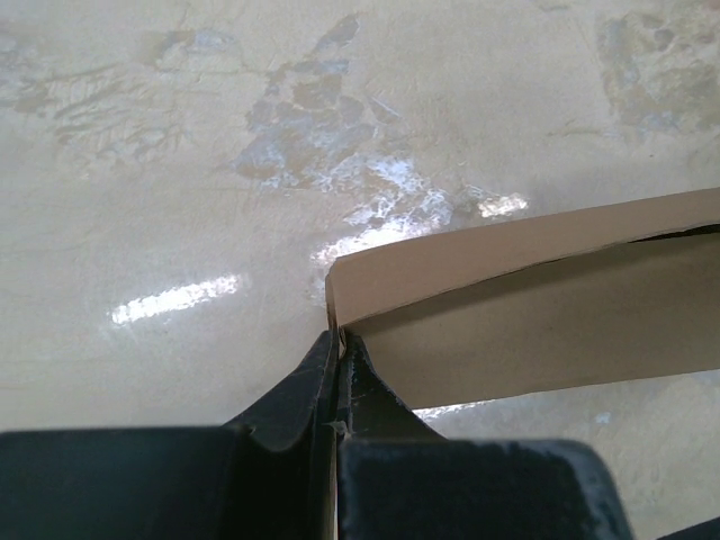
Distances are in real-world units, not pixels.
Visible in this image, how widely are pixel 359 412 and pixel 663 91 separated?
291mm

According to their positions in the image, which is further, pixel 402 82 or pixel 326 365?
pixel 402 82

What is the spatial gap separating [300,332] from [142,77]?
17.2 cm

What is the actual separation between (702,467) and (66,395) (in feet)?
1.16

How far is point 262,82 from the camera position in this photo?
253mm

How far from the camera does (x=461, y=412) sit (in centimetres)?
24.2

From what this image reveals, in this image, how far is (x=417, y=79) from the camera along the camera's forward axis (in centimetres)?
25.8

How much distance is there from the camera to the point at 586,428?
244 millimetres

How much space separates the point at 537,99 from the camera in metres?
0.26

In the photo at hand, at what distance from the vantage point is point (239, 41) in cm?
25.4

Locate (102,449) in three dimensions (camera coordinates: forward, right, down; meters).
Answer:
(0.033, -0.020, 0.013)

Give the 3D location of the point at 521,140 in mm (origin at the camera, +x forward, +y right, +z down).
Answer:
(257, 91, -79)

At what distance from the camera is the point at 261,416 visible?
0.267 ft

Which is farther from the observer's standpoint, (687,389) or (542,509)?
(687,389)

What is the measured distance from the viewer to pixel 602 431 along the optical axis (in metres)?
0.24

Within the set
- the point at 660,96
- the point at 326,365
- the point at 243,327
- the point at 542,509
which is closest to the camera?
the point at 542,509

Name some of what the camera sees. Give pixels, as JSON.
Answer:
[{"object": "cardboard", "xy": [529, 304]}]

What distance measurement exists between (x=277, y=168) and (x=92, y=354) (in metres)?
0.14
